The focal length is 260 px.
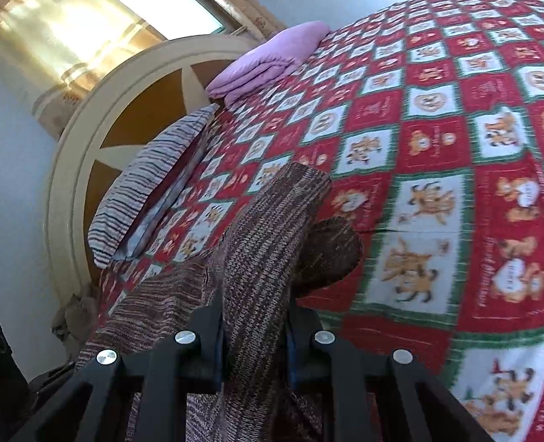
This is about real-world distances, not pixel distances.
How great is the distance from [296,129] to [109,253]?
20.62 inches

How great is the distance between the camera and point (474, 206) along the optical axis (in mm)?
181

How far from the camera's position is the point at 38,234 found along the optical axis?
74.4cm

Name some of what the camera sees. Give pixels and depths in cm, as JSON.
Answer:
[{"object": "sweater", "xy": [266, 250], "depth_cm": 10.0}, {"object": "striped pillow", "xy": [147, 178], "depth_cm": 68.4}]

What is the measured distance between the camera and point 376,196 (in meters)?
0.270

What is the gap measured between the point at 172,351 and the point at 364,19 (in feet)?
4.285

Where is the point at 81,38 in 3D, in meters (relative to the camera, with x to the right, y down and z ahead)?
(-0.891, -0.889, 0.761)

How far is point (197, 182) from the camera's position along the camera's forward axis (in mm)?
730

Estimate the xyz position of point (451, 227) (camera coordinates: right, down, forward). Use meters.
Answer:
(0.157, 0.006, 0.188)

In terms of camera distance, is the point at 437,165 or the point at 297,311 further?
the point at 437,165

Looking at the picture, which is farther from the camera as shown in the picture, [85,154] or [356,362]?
[85,154]

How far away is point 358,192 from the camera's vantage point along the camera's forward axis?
0.291m

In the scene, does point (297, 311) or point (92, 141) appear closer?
point (297, 311)

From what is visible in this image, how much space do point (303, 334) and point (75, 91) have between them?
1.300 meters

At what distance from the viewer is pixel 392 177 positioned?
0.270m

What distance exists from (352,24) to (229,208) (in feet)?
3.542

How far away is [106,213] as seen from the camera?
0.608 meters

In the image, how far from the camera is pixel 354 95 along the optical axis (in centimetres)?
42.7
